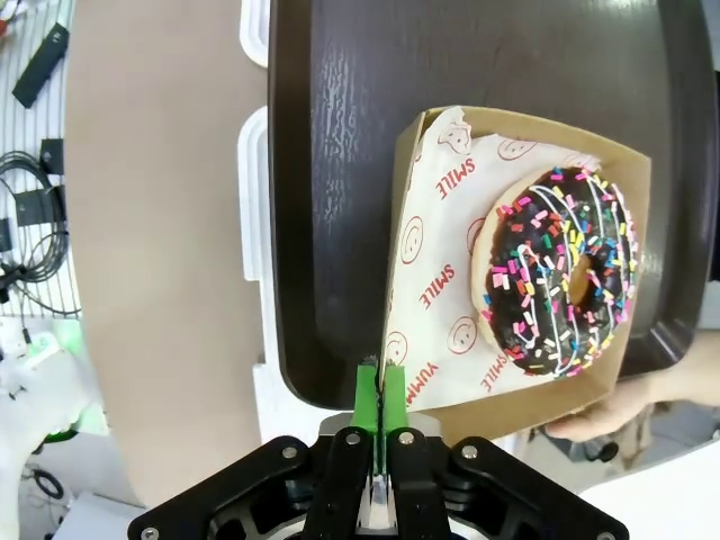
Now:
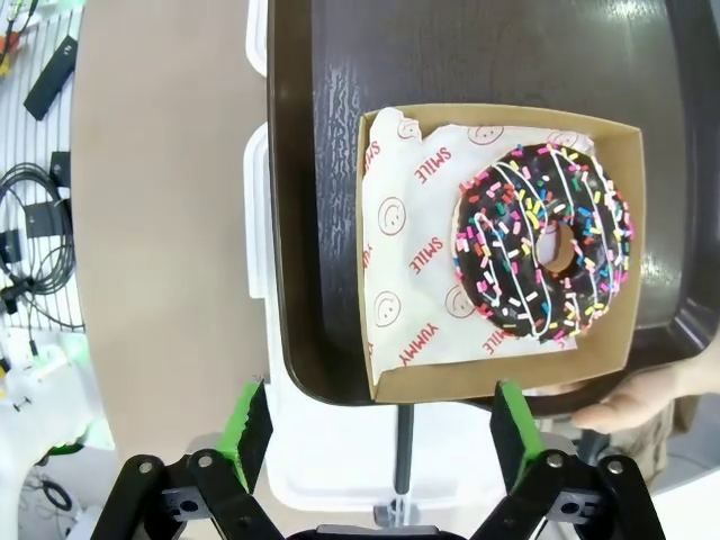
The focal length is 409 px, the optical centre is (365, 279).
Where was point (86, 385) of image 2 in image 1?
[79, 371]
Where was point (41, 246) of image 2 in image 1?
[31, 234]
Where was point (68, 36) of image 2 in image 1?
[57, 23]
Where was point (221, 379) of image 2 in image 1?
[216, 361]
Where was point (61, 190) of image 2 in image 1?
[51, 177]
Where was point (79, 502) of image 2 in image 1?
[70, 489]
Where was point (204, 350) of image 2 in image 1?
[199, 333]
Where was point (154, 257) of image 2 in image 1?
[149, 242]
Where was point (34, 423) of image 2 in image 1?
[29, 411]
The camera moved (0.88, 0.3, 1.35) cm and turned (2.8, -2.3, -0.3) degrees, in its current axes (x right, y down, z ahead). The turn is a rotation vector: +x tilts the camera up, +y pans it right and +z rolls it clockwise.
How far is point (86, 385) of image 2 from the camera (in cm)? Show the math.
Same point in image 1: (79, 371)
Lens distortion: too large to triangulate
Estimated depth ~ 59.0 cm
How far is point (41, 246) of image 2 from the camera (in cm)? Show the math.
Same point in image 1: (31, 234)
Lens distortion: too large to triangulate
Estimated depth ~ 55.6 cm
